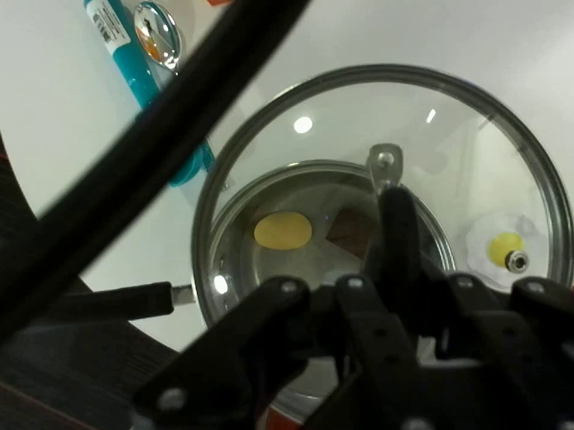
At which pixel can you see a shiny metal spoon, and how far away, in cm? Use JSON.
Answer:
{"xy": [157, 32], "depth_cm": 38.2}

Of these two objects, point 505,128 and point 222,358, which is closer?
point 222,358

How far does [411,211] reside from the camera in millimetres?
153

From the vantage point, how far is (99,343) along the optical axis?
4.120ft

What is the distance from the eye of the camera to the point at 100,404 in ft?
4.199

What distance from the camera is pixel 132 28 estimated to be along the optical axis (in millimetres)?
381

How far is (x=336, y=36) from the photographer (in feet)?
1.232

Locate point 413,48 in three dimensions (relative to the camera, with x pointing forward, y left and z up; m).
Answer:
(0.367, -0.107, 0.141)

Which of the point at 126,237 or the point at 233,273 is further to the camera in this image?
the point at 126,237

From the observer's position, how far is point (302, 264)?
8.32 inches

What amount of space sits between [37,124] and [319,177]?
338 millimetres

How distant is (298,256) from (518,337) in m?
0.127

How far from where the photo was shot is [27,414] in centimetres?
131.0

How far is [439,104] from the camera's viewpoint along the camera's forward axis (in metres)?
0.203

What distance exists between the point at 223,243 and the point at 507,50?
298 mm

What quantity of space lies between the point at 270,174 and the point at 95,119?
27.6cm

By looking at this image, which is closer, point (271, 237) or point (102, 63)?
point (271, 237)

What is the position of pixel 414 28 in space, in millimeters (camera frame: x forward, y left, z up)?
(366, -107, 157)
